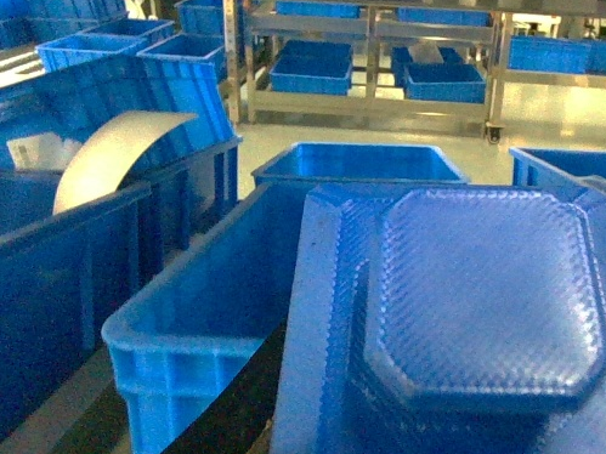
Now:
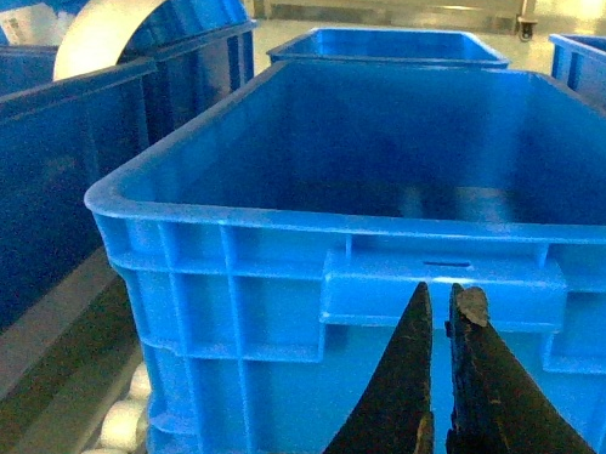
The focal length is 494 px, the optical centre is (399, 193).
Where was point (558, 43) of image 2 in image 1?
[516, 156]
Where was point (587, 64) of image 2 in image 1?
[541, 177]
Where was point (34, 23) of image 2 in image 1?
[41, 149]
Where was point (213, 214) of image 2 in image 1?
[208, 344]
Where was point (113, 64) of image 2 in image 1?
[113, 191]
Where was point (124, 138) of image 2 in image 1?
[116, 256]
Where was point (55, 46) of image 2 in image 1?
[59, 171]
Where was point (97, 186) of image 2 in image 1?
[111, 319]
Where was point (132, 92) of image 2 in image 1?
[128, 213]
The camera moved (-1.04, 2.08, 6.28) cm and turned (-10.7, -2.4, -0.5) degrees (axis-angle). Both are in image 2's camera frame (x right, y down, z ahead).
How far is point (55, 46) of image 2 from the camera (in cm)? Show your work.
Match in image 1: (59, 171)
Lens distortion: small
Without the rotation = (59, 171) rotated by (10.7, 2.4, 0.5) degrees = (81, 76)
Shift in y = 76 − 46 = 30 px
Pixels from centre = 76 − 193 = -117 px
Depth = (focal length × move down − pixels from centre × move ahead) ÷ shift = (494 × 2.08 − (-117) × 6.28) ÷ 30 = (1027.52 − (-734.76)) ÷ 30 = 1762.28 ÷ 30 = 58.7 cm
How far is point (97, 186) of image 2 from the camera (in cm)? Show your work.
Match in image 1: (111, 319)
Lens distortion: small
Without the rotation = (111, 319) rotated by (10.7, 2.4, 0.5) degrees = (145, 220)
Shift in x = 145 − 97 = 48 px
Pixels from centre = 145 − 399 = -254 px
Depth = (focal length × move right − pixels from centre × move ahead) ÷ shift = (494 × (-1.04) − (-254) × 6.28) ÷ 48 = (-513.76 − (-1595.12)) ÷ 48 = 1081.36 ÷ 48 = 22.5 cm
